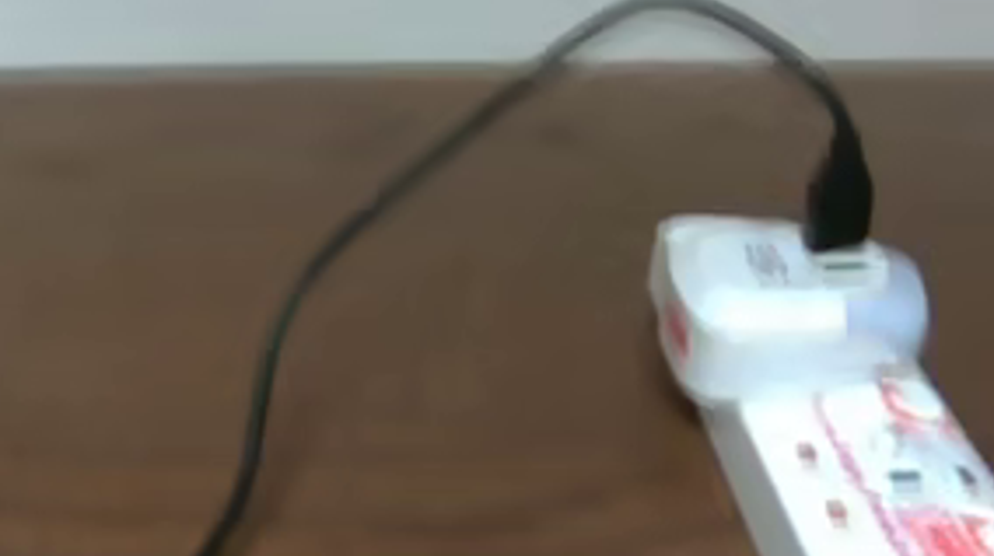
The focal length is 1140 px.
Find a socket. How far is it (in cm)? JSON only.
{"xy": [876, 477], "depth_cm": 29.4}
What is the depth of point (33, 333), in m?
0.395
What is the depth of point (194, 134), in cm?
52.0
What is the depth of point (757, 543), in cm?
30.7
